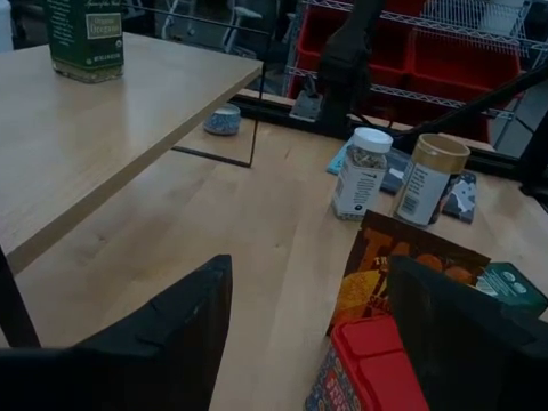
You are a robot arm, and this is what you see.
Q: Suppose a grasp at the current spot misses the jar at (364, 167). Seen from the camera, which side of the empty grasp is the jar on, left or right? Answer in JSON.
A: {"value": "right"}
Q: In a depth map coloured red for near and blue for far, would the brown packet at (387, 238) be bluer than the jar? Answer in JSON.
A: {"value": "no"}
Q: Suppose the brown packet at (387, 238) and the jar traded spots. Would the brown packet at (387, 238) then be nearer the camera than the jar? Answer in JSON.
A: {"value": "no"}
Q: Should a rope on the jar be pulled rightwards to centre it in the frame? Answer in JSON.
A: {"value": "no"}
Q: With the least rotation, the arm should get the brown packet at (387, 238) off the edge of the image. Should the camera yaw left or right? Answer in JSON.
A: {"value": "left"}
